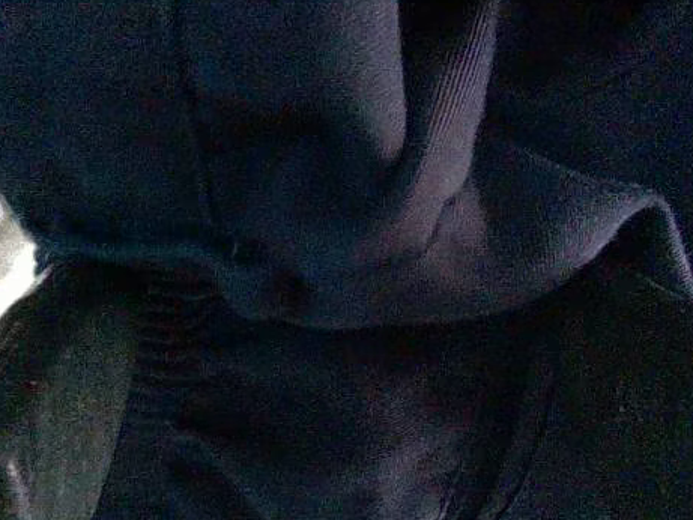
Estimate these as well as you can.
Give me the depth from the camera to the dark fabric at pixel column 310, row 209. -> 6.8 centimeters
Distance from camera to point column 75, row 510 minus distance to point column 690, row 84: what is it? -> -2.8 centimeters
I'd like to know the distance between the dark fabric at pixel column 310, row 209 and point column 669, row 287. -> 5.1 centimeters
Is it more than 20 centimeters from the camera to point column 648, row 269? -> no
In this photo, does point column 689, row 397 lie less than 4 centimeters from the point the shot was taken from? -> no
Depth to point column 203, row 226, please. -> 7.5 centimeters
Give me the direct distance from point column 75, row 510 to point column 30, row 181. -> 4.2 centimeters
